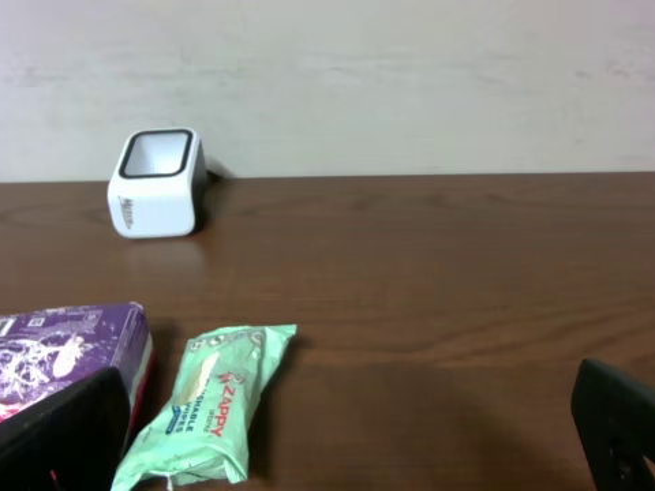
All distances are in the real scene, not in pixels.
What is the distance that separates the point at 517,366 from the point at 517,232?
7.75 inches

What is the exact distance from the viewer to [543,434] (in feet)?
0.862

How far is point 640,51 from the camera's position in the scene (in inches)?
19.85

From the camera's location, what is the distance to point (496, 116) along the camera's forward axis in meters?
0.553

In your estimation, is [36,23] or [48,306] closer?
[48,306]

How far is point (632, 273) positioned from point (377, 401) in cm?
28.0

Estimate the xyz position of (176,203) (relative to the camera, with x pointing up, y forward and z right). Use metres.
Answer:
(0.043, 0.460, -0.155)

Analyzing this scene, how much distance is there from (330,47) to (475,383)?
16.14 inches

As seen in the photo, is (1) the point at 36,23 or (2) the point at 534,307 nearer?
(2) the point at 534,307

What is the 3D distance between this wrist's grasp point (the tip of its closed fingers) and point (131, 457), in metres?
0.188

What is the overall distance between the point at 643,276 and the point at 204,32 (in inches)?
20.90

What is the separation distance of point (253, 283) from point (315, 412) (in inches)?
6.13

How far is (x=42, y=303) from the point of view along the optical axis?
15.58 inches

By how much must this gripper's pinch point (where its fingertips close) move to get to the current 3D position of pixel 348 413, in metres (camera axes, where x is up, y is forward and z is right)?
(-0.074, 0.189, 0.011)

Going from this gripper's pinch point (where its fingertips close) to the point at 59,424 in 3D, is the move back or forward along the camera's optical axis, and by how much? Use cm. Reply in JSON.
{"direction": "back", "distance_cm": 2.1}

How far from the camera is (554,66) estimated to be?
0.519 metres

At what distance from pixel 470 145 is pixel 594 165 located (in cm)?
17.3

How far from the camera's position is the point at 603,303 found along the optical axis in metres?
0.361

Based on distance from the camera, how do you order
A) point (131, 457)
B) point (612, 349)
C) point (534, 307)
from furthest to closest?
point (534, 307)
point (612, 349)
point (131, 457)

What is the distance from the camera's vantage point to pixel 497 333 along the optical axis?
339mm

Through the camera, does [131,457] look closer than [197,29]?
Yes

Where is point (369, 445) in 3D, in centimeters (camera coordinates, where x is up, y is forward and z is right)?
(-12.0, 26.4, 2.5)

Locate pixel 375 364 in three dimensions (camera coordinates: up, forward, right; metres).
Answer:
(-0.086, 0.317, 0.035)

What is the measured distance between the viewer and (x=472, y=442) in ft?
0.857

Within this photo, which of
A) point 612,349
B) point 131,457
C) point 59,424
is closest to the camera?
point 59,424

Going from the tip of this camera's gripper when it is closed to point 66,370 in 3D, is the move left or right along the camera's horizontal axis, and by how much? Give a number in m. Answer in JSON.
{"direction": "left", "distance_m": 0.148}

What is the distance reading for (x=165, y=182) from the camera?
1.499ft
